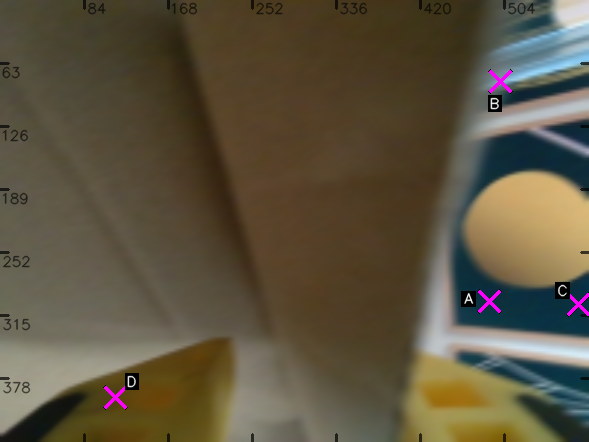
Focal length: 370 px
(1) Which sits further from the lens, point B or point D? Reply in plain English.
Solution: point B
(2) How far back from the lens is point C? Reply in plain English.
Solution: About 52.1 cm from the camera.
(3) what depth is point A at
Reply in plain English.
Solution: Estimated at 58.5 cm.
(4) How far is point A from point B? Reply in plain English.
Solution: Best guess: 34.7 cm.
